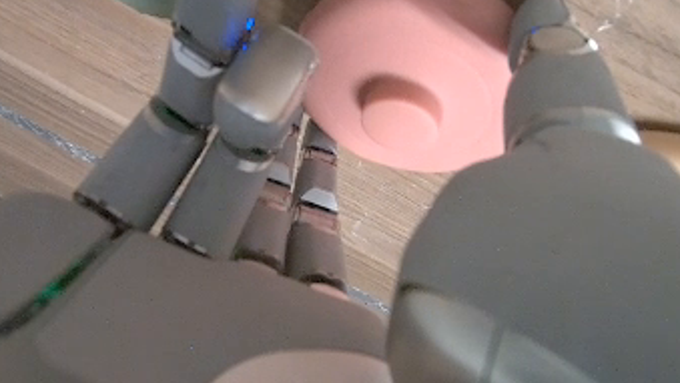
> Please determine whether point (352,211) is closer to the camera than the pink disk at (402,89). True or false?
false
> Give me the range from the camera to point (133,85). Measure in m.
0.225 meters or so.
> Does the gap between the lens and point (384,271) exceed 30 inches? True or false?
false
